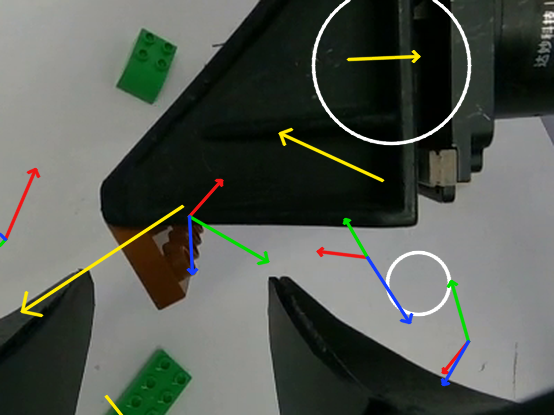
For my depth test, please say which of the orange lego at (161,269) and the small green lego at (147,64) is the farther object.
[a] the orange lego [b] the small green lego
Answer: b
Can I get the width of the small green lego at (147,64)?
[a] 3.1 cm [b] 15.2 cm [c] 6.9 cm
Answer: a
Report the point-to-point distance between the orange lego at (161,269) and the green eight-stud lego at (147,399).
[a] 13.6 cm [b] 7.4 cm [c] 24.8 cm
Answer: c
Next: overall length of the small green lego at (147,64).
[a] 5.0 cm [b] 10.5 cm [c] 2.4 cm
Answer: a
